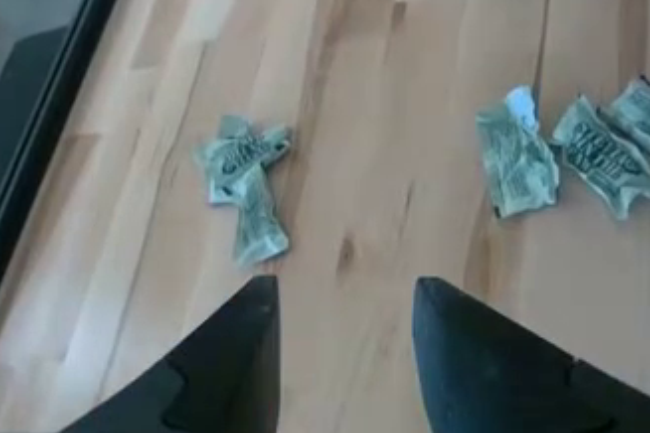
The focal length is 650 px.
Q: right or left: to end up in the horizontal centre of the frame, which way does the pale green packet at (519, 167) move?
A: Left
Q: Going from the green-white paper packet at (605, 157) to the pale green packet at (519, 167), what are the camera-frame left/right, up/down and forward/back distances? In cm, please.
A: Left: 2.8 centimetres / down: 0.3 centimetres / forward: 2.1 centimetres
